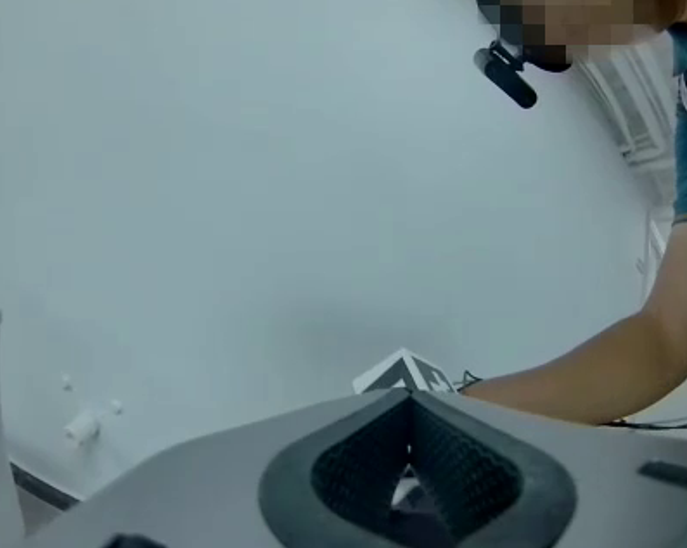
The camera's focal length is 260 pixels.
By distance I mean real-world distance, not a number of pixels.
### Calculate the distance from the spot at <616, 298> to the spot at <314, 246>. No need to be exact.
Estimated: 190cm.

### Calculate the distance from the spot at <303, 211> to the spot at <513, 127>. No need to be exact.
Estimated: 89cm.

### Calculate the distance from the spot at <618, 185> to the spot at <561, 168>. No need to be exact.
Estimated: 91cm.

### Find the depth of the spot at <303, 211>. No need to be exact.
61cm from the camera.

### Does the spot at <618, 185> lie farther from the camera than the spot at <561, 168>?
Yes.

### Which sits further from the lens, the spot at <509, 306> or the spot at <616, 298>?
Probably the spot at <616, 298>.

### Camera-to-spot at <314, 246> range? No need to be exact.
It's roughly 62cm from the lens.

